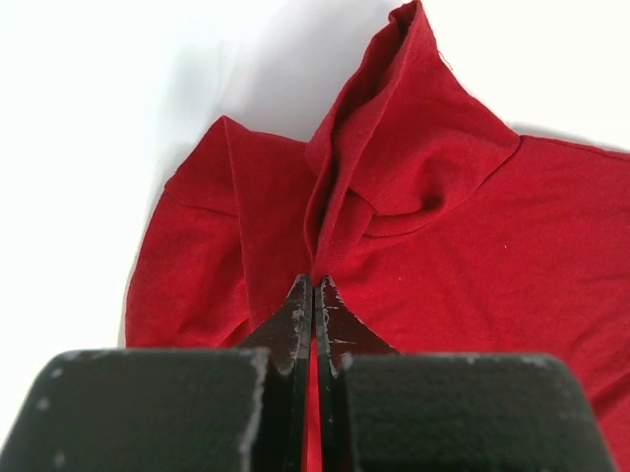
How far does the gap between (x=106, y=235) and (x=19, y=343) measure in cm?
8.8

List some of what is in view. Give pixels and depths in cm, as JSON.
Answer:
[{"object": "red cloth", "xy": [443, 226], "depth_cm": 22.8}]

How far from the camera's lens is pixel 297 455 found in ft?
0.222

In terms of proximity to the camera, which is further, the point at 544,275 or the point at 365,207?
the point at 544,275

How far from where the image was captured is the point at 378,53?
181 mm

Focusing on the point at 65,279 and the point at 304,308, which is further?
the point at 65,279

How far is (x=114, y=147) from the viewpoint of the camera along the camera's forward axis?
19.8 centimetres

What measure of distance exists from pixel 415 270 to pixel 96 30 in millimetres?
215

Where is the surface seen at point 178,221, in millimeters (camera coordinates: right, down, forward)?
(-80, -8, 209)

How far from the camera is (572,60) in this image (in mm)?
210

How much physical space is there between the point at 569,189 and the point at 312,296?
19.8 centimetres

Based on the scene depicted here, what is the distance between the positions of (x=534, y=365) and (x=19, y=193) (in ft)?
0.816

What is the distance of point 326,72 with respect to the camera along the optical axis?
19.9 cm

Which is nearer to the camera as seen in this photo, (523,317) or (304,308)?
(304,308)

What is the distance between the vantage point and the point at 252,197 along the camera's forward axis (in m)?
0.197

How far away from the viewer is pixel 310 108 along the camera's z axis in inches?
8.00

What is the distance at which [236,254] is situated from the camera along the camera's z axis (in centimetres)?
21.5

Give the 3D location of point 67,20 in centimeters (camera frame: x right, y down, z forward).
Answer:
(-12.4, -10.5, 17.8)
